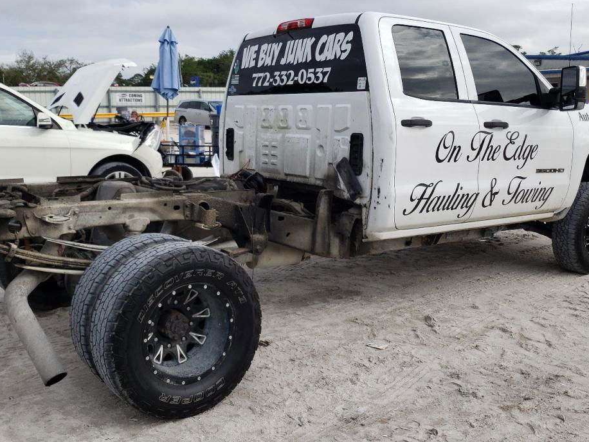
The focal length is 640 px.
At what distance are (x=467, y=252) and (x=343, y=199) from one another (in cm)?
287

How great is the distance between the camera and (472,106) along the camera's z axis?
4.83 meters

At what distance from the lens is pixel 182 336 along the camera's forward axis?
337 centimetres

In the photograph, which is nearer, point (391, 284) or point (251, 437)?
point (251, 437)

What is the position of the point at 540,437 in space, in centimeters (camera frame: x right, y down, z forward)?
(120, 106, 322)

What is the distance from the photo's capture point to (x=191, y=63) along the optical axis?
193 ft

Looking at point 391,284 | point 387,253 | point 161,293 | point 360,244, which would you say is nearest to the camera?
point 161,293

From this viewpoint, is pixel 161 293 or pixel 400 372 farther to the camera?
pixel 400 372

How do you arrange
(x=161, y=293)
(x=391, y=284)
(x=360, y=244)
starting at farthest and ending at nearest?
1. (x=391, y=284)
2. (x=360, y=244)
3. (x=161, y=293)

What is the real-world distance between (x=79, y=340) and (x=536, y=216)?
402cm

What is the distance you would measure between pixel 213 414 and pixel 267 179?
93.8 inches

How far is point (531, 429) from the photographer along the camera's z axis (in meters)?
3.29

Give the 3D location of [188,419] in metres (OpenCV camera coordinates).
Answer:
(-0.55, 1.03, 3.30)

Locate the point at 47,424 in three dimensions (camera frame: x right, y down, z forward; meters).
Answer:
(-1.24, 1.02, 3.18)

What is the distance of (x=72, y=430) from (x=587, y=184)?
4.95 m

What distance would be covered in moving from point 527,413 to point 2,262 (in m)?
3.45

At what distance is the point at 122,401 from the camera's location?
11.3 ft

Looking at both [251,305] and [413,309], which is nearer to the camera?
[251,305]

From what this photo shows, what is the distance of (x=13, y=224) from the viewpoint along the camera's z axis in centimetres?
356

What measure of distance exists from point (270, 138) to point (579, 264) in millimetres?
3069

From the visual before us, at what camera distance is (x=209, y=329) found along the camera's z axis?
346cm

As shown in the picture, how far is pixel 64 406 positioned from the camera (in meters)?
3.38

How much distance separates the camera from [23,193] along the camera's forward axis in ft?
13.8
